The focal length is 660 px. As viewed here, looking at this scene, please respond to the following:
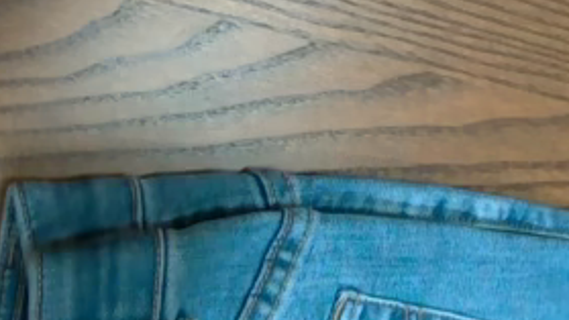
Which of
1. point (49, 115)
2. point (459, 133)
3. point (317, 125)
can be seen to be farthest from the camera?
point (459, 133)

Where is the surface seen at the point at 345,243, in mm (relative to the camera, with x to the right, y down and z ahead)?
(21, 29, 229)

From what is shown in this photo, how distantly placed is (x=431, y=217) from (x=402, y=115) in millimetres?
40

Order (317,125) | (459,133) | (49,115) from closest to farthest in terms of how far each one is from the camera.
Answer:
(49,115)
(317,125)
(459,133)

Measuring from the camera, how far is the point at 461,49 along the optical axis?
26.0 centimetres

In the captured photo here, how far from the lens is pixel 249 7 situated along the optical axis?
9.06 inches

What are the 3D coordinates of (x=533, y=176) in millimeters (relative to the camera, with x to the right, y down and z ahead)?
(104, 7, 279)

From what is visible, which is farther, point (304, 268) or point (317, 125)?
point (317, 125)

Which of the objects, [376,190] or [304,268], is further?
[376,190]

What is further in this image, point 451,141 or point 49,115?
point 451,141

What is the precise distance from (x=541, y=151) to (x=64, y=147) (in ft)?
0.625

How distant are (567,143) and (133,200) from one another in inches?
7.25

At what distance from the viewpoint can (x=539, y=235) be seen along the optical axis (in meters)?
0.272

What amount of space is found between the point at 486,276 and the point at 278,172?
9.4 cm

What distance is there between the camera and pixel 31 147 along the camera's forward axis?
8.36 inches

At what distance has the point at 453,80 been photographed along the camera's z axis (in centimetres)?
26.1

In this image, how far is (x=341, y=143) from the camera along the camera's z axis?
248mm

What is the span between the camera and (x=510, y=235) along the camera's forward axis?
26.4cm

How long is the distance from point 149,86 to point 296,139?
5.6cm

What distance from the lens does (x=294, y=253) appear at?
220 mm

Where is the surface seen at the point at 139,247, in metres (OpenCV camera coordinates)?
(-0.044, 0.027, 0.198)

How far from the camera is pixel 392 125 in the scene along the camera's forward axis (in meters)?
0.254

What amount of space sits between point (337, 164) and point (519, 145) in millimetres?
82
